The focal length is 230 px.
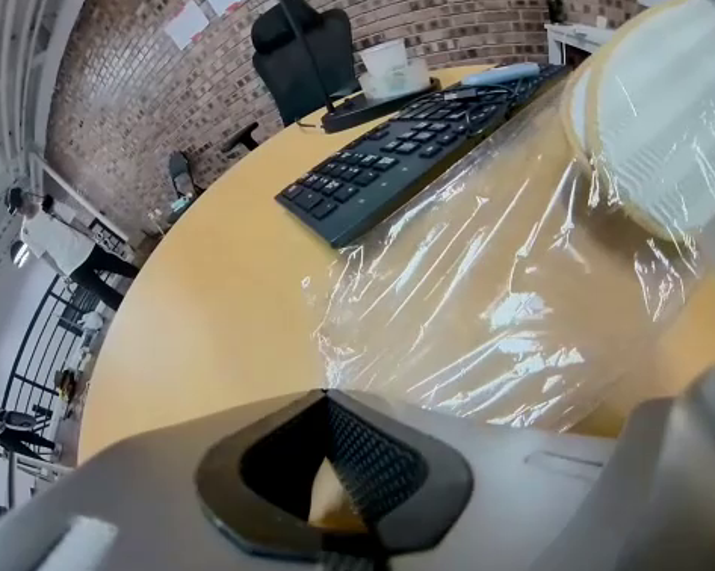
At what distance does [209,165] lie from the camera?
165.1 cm

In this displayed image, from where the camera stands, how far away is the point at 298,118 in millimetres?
951

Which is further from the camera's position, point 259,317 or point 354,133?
point 354,133

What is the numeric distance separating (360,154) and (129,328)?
1.306 ft

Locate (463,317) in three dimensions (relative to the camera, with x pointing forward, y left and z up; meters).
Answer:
(0.087, -0.042, -0.013)

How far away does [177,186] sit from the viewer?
5.670ft

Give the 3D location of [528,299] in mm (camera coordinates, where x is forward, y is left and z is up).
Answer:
(94, -78, -7)

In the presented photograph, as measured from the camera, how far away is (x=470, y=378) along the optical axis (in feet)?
0.247

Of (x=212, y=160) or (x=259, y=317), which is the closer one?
(x=259, y=317)

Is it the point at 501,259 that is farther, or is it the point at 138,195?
the point at 138,195

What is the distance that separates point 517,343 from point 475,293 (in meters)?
0.025

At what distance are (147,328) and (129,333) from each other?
0.230 ft

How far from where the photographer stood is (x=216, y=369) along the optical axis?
0.147m

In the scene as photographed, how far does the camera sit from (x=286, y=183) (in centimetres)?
26.6

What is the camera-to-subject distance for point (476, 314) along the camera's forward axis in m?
0.101

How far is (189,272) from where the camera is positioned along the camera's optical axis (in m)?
0.244

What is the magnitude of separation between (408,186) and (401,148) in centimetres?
5.0
